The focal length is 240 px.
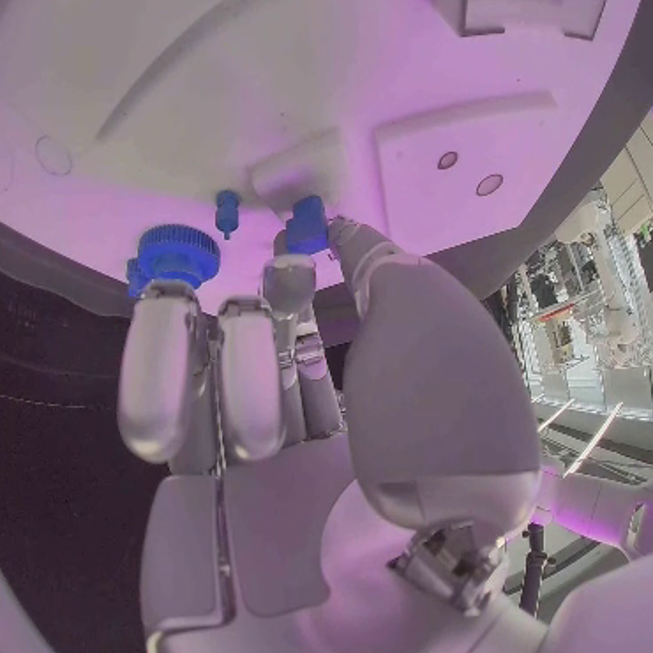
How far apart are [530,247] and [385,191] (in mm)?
306

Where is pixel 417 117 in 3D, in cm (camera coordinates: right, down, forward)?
(4.3, -8.1, 9.1)

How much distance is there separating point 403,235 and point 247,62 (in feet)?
0.50

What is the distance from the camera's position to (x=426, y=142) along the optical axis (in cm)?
9.7

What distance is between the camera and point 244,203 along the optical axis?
13.2cm

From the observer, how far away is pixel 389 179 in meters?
0.12

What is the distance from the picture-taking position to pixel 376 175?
0.415 ft

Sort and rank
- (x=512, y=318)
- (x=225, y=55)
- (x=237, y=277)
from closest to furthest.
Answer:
(x=225, y=55)
(x=237, y=277)
(x=512, y=318)

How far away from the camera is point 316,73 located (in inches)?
2.79

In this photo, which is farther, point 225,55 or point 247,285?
point 247,285

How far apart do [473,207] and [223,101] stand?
0.18 m

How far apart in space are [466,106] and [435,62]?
1.18 inches

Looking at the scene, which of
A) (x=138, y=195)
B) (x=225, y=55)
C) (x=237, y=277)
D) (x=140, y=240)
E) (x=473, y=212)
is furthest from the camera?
(x=237, y=277)

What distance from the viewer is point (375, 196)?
142 mm

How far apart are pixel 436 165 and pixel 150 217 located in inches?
6.92

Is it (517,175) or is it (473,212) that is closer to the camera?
(517,175)

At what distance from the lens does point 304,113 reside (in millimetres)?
87

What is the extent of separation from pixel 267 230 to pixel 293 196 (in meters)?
0.04

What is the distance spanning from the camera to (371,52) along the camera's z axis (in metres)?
0.06

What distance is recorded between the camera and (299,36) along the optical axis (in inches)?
2.25

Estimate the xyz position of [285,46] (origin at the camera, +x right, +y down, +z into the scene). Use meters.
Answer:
(-0.017, -0.078, 0.060)

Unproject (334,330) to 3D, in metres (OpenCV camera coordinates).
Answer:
(0.016, 0.007, 0.489)

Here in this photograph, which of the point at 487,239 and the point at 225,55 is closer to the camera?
the point at 225,55
